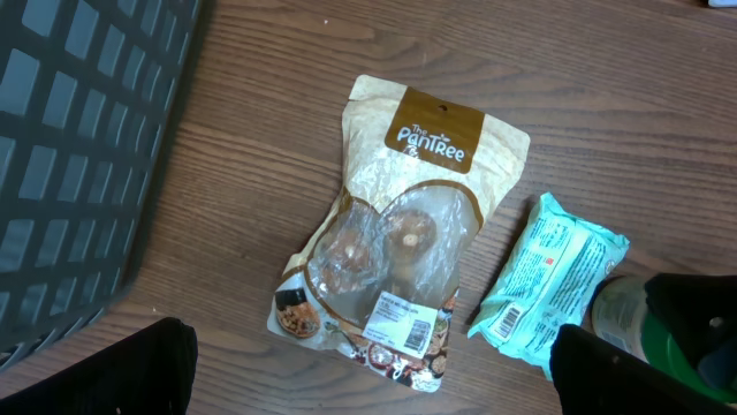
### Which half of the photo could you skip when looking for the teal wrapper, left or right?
left

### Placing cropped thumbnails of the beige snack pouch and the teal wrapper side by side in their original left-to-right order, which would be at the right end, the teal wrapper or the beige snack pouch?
the teal wrapper

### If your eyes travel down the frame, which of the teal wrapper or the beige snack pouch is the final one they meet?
the teal wrapper

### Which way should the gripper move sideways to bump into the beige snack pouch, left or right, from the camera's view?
right

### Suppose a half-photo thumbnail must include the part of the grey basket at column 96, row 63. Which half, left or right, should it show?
left

